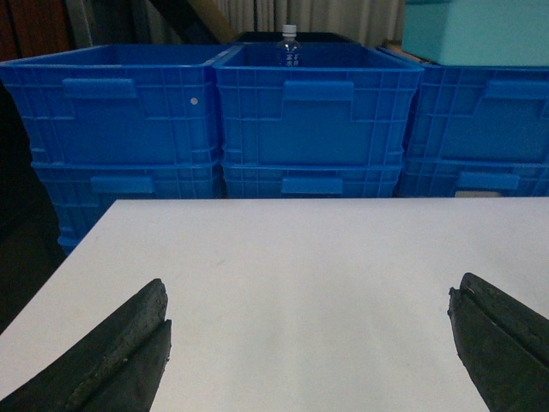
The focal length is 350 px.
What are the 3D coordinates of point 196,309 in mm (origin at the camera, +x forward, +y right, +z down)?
(378, -96, 103)

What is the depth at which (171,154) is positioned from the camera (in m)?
0.561

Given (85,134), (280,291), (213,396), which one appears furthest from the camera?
(85,134)

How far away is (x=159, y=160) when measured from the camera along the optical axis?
56.5 cm

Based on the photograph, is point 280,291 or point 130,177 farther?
point 130,177

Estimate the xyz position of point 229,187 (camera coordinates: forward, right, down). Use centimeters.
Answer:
(60.6, -9.5, -4.7)

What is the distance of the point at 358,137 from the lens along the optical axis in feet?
1.841

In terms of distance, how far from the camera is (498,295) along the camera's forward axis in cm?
8.6

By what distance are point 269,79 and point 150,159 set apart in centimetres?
23.1

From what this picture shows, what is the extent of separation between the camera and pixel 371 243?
487 millimetres

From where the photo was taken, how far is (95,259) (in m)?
0.452

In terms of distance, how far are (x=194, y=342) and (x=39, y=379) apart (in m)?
0.293

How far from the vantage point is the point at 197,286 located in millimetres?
411

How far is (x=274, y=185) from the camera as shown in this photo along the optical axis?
0.600 m

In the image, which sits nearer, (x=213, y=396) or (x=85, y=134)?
(x=213, y=396)

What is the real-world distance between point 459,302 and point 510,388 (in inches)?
0.94

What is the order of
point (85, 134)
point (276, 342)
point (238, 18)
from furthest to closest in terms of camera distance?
point (238, 18) > point (85, 134) > point (276, 342)

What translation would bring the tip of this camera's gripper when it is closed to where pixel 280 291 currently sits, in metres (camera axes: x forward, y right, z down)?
(0.304, -0.012, 0.067)

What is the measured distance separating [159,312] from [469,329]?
86 mm

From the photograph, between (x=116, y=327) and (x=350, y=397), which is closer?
(x=116, y=327)

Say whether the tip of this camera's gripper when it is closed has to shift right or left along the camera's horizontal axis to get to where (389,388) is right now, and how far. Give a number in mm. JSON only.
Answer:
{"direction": "right", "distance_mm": 82}

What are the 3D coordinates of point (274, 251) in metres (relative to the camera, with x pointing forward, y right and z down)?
(0.472, -0.012, 0.049)

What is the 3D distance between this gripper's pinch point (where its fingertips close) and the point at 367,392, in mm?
241

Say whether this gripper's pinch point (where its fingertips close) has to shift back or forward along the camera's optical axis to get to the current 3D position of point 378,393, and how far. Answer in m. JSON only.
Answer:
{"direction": "forward", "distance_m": 0.194}

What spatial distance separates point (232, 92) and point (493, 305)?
49.8cm

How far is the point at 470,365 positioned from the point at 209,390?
258mm

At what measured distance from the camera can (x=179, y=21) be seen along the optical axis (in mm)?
1224
